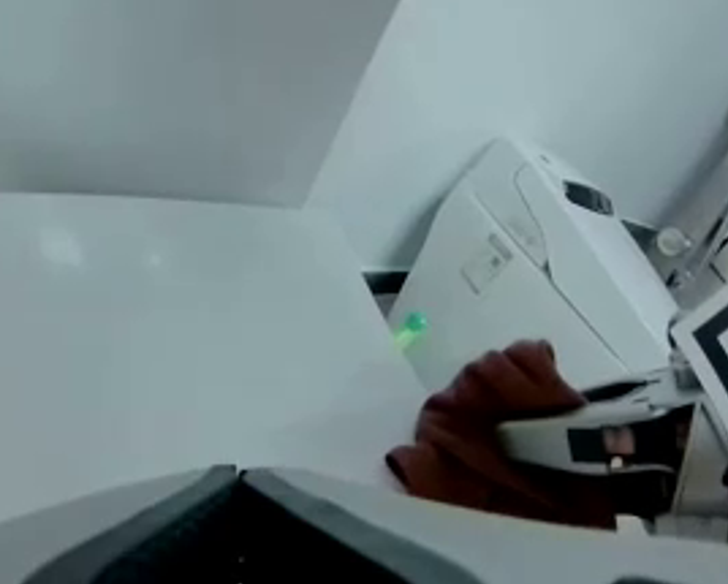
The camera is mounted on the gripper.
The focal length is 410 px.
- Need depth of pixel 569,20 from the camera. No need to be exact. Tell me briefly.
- 71 cm, roughly.
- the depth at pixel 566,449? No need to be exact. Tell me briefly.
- That's 22 cm.
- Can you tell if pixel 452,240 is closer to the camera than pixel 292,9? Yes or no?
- No.
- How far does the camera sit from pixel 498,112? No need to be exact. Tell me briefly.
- The camera is 81 cm from pixel 498,112.
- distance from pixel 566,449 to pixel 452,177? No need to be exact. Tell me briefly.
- 75 cm or so.
